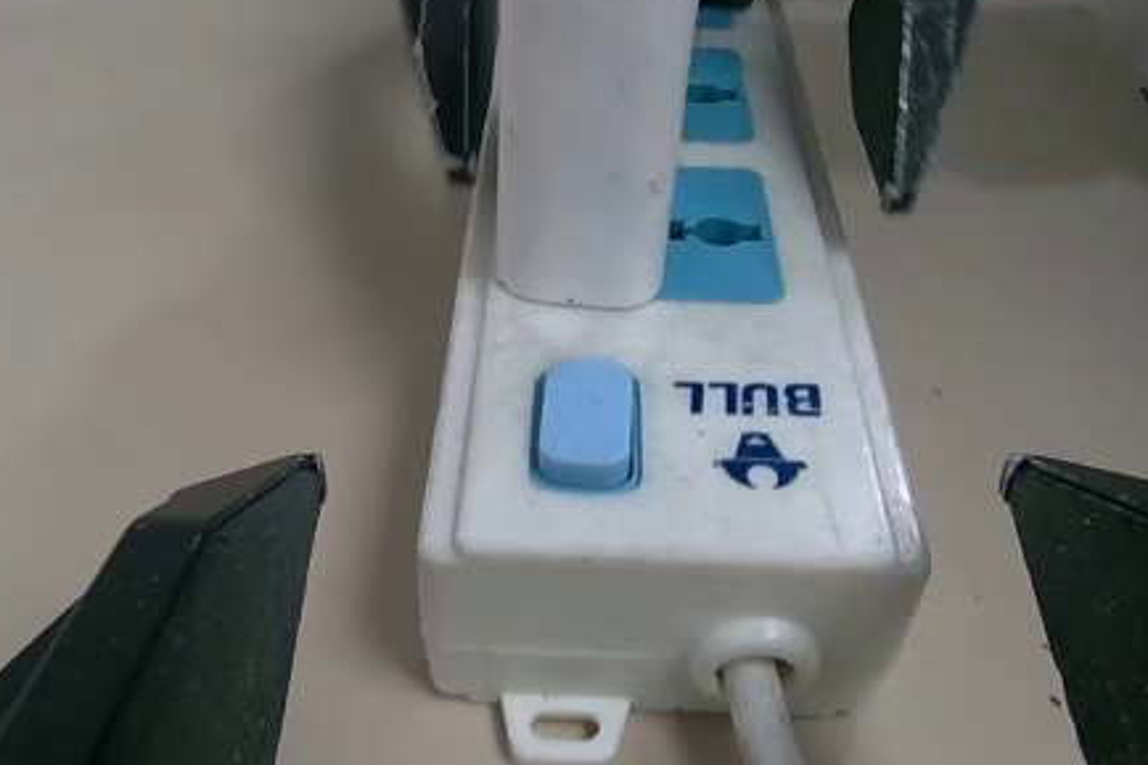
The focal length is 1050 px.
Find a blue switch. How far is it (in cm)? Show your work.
Pixel: (588, 424)
Opposite edges: (535, 426), (638, 426)
Size in the image = 638 - 535 = 103 px
True size ≈ 1.2 cm
Distance from the camera = focal length · true size / size in the image = 1050 · 1.2 / 103 = 12.2 cm
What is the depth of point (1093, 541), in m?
0.087
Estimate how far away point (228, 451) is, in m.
0.152
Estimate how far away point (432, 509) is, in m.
0.115
